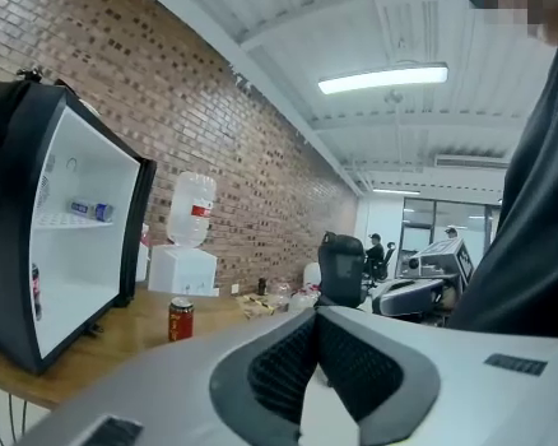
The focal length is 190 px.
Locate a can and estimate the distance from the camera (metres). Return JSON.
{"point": [182, 319], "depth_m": 0.48}

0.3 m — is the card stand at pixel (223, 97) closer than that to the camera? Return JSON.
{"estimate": null}

